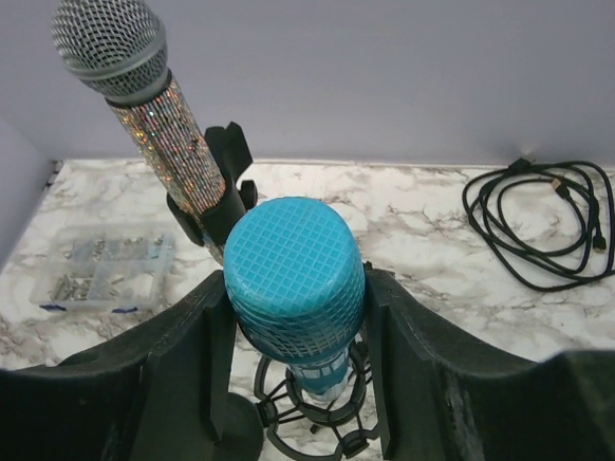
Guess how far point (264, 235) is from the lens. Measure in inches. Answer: 5 in
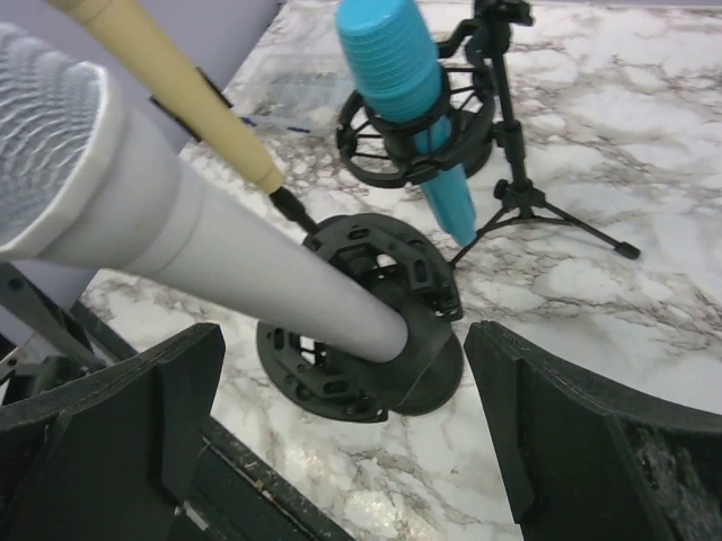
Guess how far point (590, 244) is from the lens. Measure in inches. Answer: 18 in
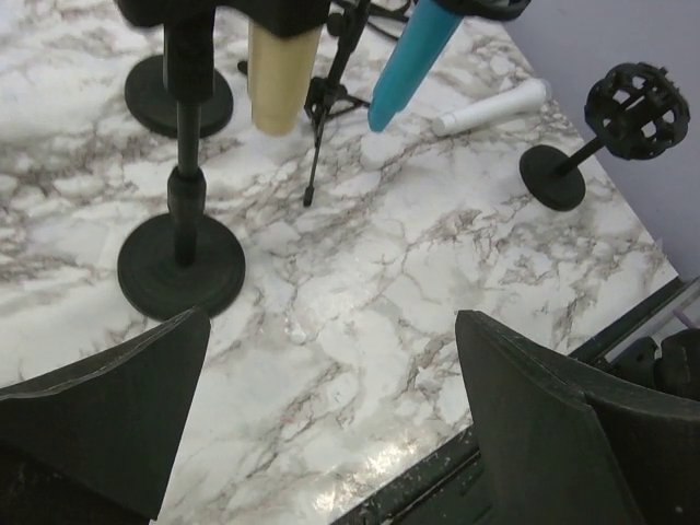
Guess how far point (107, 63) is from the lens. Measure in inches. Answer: 18 in
